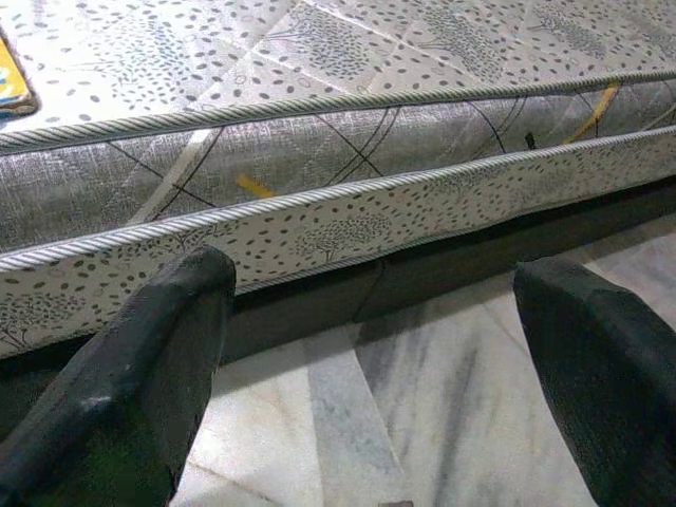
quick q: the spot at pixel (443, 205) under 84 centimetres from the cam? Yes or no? yes
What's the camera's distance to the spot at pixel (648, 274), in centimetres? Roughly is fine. 91 centimetres
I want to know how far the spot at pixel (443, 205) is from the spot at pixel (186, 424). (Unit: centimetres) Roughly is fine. 42 centimetres
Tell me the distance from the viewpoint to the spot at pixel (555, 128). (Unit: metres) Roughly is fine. 0.45 metres
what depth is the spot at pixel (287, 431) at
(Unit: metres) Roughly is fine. 0.60 metres
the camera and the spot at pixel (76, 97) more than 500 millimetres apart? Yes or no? no
